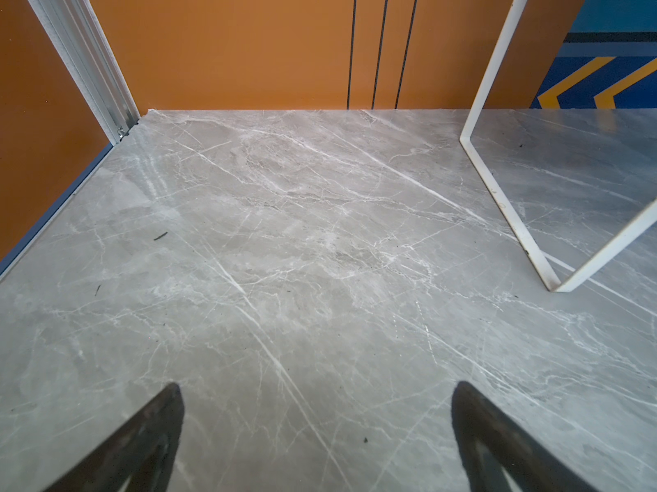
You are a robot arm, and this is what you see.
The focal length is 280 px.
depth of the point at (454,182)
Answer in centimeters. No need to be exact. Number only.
29

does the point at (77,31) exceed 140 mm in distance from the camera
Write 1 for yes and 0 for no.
1

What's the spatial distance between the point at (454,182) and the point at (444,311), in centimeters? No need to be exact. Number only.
15

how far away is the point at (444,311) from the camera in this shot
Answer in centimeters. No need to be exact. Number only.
20

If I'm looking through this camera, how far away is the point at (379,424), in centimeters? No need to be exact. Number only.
15

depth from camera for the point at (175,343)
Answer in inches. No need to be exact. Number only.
7

